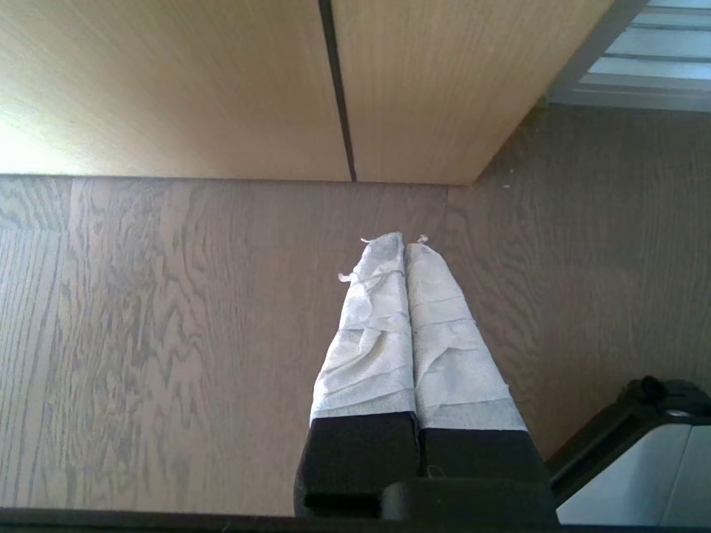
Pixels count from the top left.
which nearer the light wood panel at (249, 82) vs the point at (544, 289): The light wood panel at (249, 82)
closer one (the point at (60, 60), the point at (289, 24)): The point at (289, 24)
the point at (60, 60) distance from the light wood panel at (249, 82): 5.4 in
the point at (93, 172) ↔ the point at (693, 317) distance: 32.3 in
